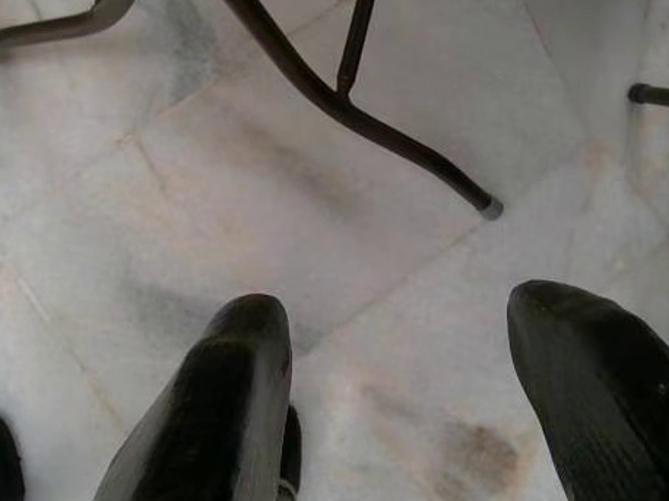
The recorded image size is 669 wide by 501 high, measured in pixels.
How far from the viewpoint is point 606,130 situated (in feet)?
2.40

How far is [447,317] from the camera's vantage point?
2.203 feet

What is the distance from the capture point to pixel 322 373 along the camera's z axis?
0.65m

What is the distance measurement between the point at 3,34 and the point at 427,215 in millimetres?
494

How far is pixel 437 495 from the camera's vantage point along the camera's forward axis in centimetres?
63.6

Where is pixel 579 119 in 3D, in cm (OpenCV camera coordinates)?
(30.6, -16.5, 72.8)

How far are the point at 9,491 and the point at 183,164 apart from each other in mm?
386

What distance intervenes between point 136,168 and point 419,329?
1.232ft

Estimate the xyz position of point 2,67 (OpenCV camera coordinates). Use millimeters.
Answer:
(-395, -217, 698)

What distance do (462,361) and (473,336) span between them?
0.03 meters

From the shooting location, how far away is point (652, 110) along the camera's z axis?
0.75 m

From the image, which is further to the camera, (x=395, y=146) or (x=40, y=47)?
(x=40, y=47)

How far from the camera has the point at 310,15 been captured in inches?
28.29

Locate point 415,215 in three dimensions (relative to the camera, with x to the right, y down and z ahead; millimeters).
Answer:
(95, -41, 688)

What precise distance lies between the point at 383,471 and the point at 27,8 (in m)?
0.69

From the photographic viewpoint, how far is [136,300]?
2.154ft

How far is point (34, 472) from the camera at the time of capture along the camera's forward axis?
622 mm

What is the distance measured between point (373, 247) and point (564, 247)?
0.23 metres

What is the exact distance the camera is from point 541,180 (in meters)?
0.71
